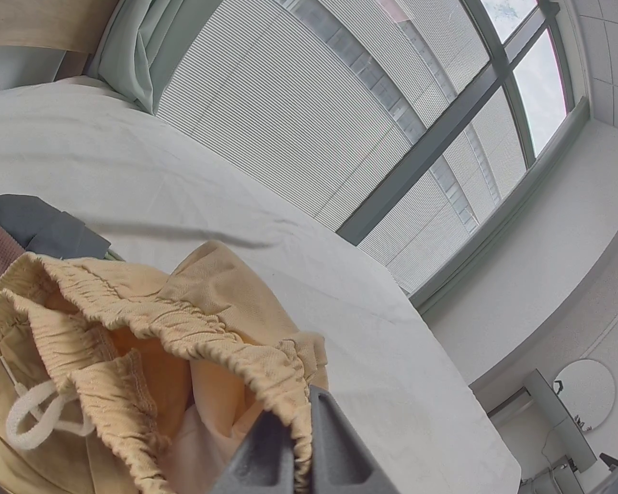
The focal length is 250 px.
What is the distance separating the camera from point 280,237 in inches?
28.91

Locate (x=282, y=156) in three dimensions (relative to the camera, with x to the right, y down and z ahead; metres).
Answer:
(-0.129, -0.458, 1.213)

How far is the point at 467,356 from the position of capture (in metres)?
1.697

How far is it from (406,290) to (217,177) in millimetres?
1831

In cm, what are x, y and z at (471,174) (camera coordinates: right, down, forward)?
(118.4, -53.6, 160.2)

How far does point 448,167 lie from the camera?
1.504m

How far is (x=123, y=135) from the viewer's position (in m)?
0.514

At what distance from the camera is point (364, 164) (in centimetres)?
140.8

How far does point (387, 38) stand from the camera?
1017 millimetres

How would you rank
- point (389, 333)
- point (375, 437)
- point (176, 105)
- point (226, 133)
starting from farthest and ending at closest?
1. point (226, 133)
2. point (176, 105)
3. point (389, 333)
4. point (375, 437)

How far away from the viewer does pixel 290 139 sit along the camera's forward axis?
46.25 inches

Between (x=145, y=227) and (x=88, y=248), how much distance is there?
14.3 cm

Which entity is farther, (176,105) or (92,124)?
(176,105)

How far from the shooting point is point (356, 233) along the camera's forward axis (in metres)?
1.551

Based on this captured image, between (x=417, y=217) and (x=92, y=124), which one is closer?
(x=92, y=124)

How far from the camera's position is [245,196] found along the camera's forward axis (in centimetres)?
81.1

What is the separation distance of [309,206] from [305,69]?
72.3 centimetres

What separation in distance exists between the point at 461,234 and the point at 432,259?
0.325 metres

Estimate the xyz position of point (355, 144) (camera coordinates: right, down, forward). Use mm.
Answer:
(256, -565, 1312)

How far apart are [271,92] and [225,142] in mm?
311

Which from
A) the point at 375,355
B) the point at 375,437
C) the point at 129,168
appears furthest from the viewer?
the point at 375,355

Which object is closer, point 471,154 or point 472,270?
point 471,154

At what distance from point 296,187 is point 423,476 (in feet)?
4.231
